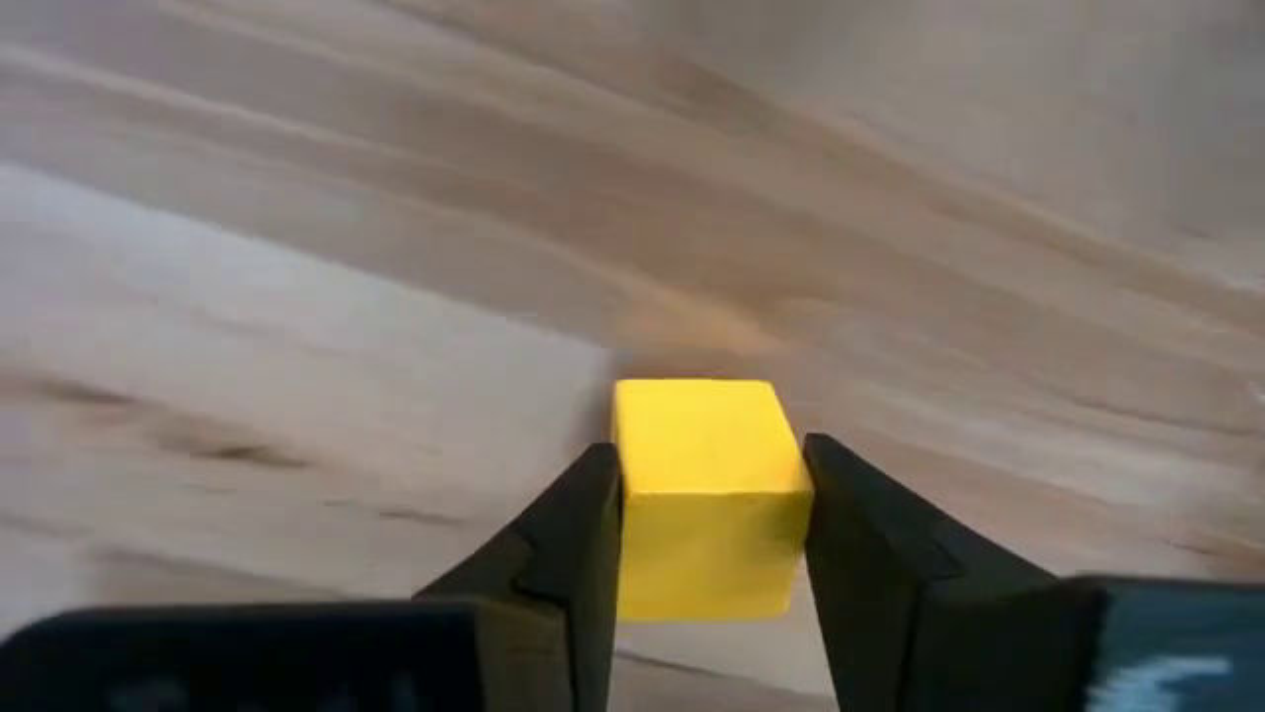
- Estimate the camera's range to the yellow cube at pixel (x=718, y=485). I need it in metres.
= 0.091
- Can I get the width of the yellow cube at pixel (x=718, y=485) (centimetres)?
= 2.7
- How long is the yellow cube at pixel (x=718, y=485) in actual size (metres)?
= 0.040
